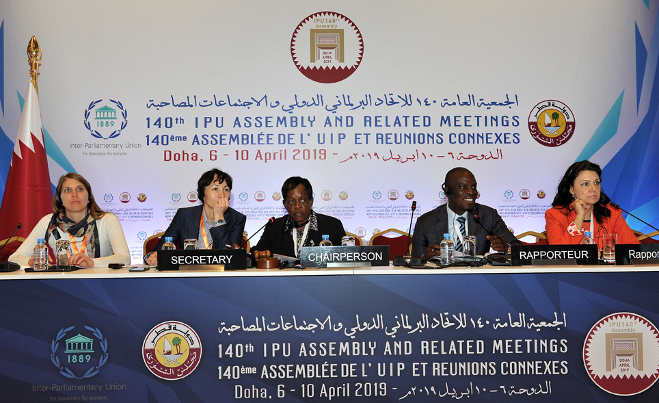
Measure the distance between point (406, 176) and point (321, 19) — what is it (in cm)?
155

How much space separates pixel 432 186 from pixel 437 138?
0.42 metres

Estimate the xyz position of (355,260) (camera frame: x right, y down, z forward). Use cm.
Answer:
(12, 28, 222)

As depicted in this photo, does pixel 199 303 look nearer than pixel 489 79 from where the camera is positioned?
Yes

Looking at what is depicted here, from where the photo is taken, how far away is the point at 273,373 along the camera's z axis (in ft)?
6.72

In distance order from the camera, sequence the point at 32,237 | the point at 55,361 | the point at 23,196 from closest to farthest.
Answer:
1. the point at 55,361
2. the point at 32,237
3. the point at 23,196

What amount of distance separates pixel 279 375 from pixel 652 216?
3669 millimetres

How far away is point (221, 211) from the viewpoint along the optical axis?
3382 millimetres

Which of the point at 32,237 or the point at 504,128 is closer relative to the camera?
the point at 32,237

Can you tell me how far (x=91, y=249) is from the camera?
2.98 meters

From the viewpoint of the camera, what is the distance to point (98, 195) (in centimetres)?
410

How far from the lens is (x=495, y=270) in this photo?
209 centimetres

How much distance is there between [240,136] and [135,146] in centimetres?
92

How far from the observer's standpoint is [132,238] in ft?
13.5

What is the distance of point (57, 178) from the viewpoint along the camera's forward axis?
161 inches

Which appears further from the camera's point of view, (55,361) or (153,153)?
(153,153)

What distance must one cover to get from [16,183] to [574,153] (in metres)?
4.71

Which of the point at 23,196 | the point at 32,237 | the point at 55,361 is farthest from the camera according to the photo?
the point at 23,196

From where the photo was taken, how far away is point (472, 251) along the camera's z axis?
9.29 feet

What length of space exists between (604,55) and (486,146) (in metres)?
1.28

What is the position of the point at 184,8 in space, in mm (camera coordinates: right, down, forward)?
(-1264, -1677, 4076)

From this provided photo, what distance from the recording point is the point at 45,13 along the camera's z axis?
159 inches

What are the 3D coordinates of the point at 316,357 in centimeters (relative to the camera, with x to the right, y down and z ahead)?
(-6, 69, 206)
